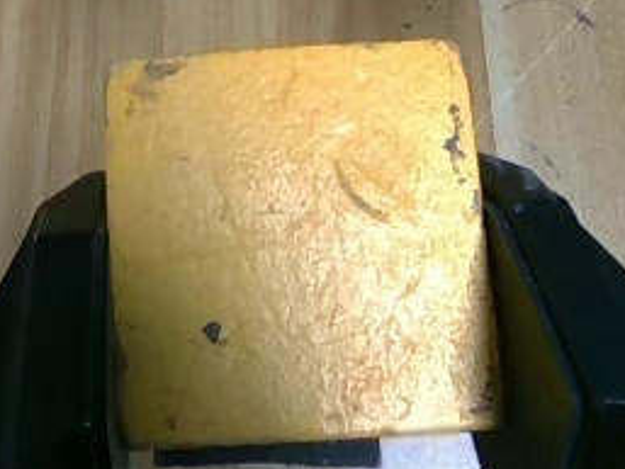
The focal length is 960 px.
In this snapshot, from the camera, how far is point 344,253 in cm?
10.5

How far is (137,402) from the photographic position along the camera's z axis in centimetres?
10.3

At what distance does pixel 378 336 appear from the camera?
0.104 meters

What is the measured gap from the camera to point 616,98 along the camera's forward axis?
245 mm

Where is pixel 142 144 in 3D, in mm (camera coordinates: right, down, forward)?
(-19, -10, 106)

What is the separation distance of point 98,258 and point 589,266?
0.163 ft

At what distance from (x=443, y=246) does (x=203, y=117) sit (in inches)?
1.16

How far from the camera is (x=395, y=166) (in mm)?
108

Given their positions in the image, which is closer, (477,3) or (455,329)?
(455,329)

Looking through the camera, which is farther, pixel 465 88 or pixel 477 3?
pixel 477 3

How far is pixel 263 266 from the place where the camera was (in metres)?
0.105

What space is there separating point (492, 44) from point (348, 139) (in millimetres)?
147

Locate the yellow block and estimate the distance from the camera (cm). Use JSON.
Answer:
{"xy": [307, 251], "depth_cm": 10.5}

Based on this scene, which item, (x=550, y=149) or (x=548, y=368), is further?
(x=550, y=149)

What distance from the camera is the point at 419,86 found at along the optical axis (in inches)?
4.35

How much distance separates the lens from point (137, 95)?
0.107 metres

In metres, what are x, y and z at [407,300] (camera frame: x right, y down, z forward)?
(0.010, 0.007, 0.105)

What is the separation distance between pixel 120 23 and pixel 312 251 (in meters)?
0.151
